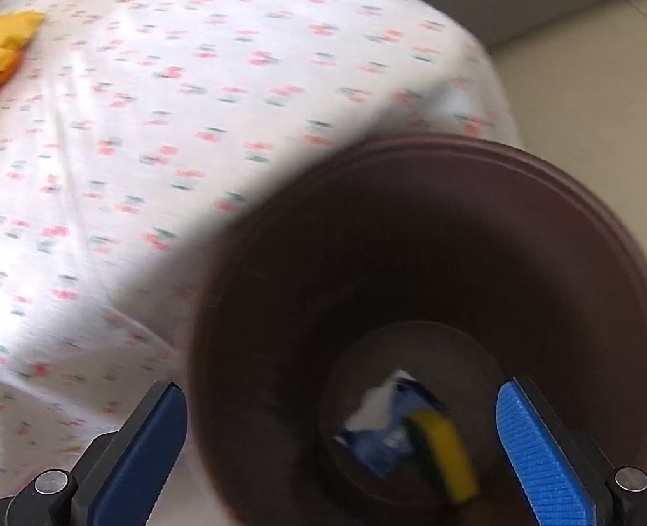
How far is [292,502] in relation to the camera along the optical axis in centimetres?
26.2

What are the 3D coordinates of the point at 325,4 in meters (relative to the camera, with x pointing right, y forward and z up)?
(0.000, 0.283, 0.188)

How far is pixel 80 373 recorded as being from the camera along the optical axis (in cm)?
24.0

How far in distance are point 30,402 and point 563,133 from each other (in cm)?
62.8

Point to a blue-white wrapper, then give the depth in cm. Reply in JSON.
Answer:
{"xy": [386, 422], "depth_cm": 42.4}

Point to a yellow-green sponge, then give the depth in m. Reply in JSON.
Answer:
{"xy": [447, 454], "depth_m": 0.392}

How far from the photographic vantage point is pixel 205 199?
0.220 meters

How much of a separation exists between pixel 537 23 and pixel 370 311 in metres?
0.514

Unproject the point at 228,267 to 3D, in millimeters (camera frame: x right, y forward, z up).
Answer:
(-52, 238, -3)

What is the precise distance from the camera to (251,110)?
0.801 feet

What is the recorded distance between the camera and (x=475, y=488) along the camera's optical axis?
38.0cm

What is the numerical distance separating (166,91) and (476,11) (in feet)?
1.379

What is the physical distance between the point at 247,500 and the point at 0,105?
386 mm

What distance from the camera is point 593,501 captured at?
0.061 metres

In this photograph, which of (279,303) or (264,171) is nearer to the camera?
(264,171)

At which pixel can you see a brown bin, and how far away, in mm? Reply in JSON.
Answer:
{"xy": [434, 384], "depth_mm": 442}

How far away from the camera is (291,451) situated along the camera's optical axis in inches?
12.94

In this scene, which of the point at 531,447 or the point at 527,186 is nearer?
the point at 531,447

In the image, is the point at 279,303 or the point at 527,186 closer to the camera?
the point at 527,186

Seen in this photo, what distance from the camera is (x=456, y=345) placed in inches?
17.86
